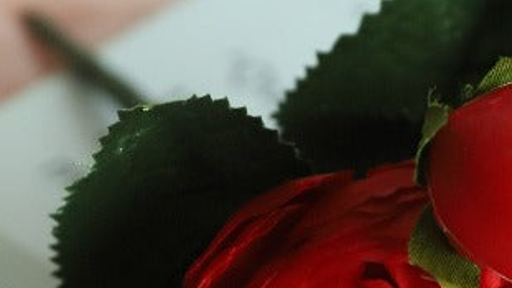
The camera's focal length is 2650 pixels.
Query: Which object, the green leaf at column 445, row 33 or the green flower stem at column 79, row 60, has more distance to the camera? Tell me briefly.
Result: The green flower stem is further away.
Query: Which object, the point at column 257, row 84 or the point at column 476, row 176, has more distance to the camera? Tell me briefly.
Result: The point at column 257, row 84 is further away.
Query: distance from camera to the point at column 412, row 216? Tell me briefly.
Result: Close to 42.4 centimetres.
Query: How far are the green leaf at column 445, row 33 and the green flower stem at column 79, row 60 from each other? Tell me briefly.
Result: About 22.5 centimetres apart.
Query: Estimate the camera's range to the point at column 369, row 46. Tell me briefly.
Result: About 48.1 centimetres from the camera.
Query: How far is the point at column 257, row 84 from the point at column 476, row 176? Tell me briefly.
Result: approx 27.8 centimetres
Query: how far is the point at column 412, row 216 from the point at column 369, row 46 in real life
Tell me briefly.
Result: Around 6.7 centimetres.
